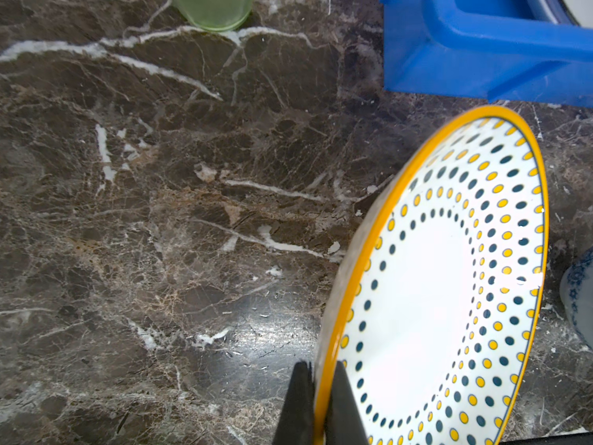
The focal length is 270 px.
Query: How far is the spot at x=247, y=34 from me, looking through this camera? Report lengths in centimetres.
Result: 21.8 cm or so.
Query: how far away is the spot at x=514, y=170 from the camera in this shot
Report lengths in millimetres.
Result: 144 mm.
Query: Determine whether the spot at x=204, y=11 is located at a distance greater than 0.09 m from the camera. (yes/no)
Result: yes
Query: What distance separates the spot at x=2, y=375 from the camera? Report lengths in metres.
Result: Looks like 0.209 m.
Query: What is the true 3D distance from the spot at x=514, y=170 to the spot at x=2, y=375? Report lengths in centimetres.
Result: Looks like 37.0 cm.
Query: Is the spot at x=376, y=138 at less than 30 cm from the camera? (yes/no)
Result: yes
